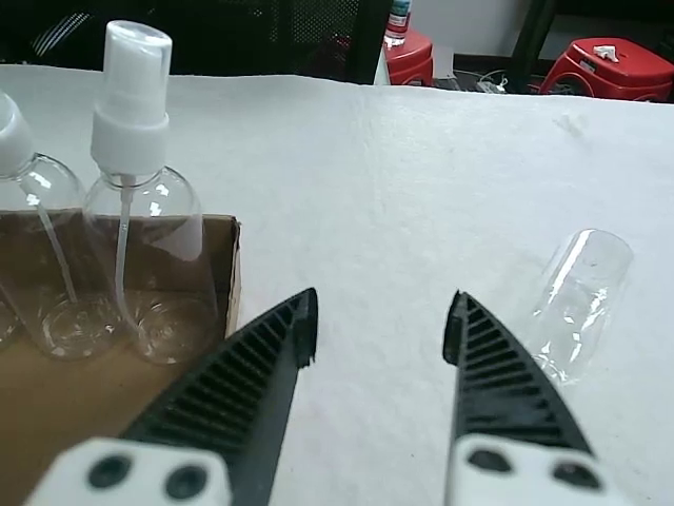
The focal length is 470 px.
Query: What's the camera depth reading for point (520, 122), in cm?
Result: 41.0 centimetres
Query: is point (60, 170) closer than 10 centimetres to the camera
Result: No
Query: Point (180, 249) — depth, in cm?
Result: 17.6 centimetres
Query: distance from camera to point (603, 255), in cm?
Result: 31.2 centimetres
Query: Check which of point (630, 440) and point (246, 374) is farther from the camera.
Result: Point (630, 440)
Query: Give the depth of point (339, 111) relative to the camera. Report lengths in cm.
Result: 40.3 centimetres
